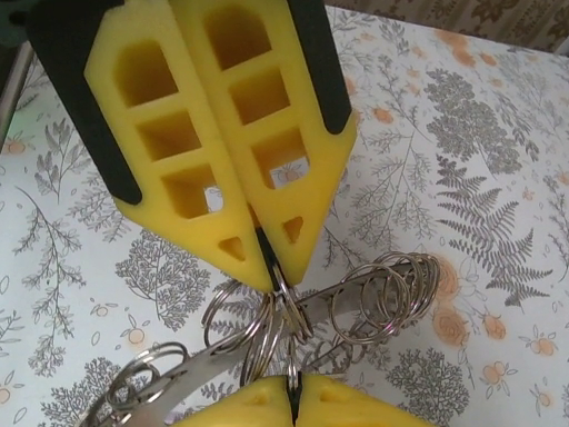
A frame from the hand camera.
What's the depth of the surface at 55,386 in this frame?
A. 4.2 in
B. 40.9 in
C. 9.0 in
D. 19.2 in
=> C
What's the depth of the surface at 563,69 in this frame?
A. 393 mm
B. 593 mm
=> B
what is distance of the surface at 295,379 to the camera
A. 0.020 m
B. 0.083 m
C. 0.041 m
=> B
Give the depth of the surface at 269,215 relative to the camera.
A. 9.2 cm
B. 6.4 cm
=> A
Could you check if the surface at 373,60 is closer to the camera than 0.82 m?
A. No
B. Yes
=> B
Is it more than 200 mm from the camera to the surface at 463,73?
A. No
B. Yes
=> B
